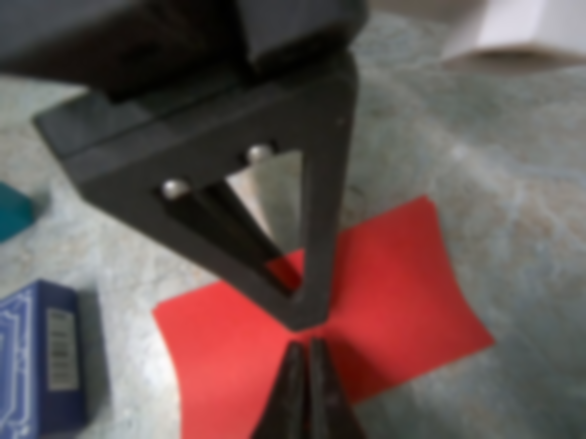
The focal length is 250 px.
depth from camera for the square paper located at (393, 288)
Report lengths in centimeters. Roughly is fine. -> 10 cm
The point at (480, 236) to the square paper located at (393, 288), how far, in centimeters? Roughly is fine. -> 5 cm
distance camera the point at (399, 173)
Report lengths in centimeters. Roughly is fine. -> 13 cm
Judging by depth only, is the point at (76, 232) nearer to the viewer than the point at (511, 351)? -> no
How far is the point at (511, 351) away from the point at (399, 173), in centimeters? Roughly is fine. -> 9 cm
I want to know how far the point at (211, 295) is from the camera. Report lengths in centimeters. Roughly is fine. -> 10 cm
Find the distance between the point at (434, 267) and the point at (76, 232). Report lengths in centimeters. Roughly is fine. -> 19 cm
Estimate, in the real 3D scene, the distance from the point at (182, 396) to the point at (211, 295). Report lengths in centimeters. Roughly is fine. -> 4 cm
